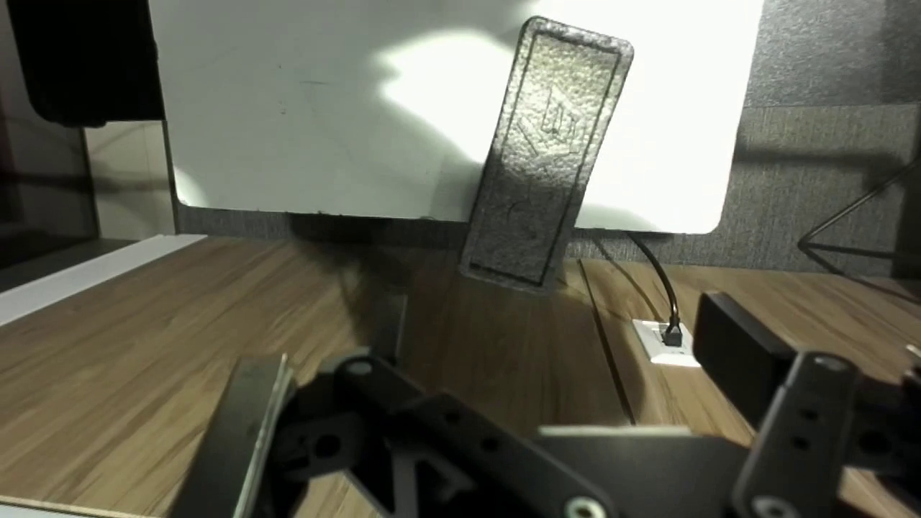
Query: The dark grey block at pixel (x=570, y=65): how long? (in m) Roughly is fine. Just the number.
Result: 0.13
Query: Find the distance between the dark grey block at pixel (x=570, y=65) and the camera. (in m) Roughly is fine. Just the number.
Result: 0.25
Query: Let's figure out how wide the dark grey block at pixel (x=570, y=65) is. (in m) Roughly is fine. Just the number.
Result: 0.05
